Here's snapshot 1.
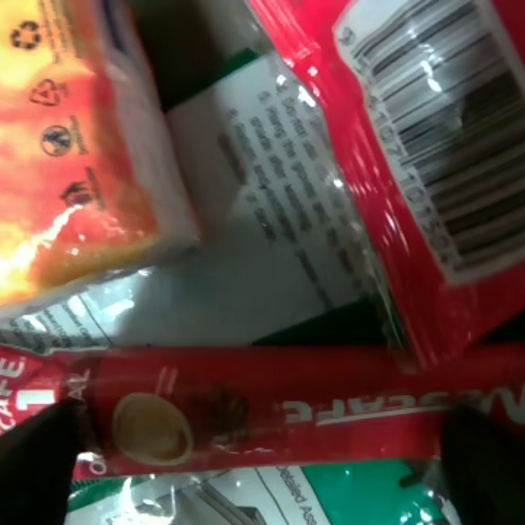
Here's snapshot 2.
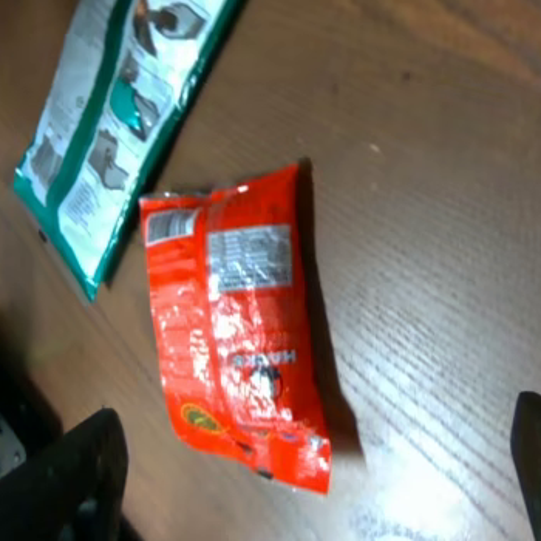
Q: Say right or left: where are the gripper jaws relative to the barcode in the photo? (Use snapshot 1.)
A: left
